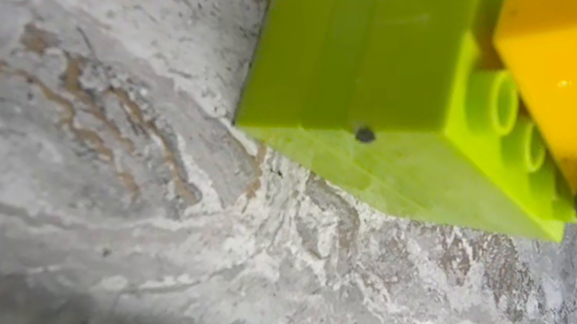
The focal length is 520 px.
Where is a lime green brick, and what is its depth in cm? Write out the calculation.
Location: (374, 61)
Edges: (270, 146), (516, 88)
Size in pixels = sqrt((516 - 270)^2 + (146 - 88)^2) = 253 px
True size ≈ 4.8 cm
Depth = focal length * true size / size in pixels = 520 * 4.8 / 253 = 9.9 cm
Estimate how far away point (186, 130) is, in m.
0.10
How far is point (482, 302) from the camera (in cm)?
20.7
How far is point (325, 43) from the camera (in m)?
0.10
